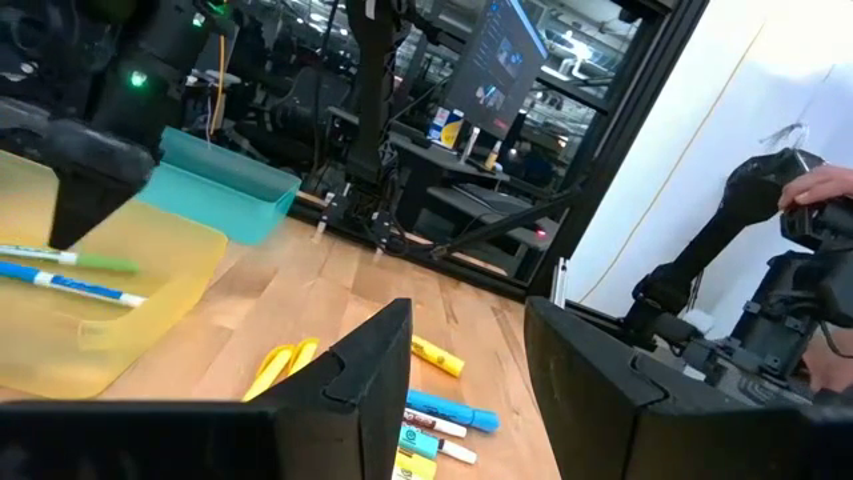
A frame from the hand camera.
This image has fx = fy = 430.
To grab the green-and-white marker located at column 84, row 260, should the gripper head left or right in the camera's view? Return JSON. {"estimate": "left"}
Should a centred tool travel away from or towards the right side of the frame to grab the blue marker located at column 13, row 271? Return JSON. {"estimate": "away from"}
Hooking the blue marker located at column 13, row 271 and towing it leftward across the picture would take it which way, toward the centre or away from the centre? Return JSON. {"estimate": "away from the centre"}
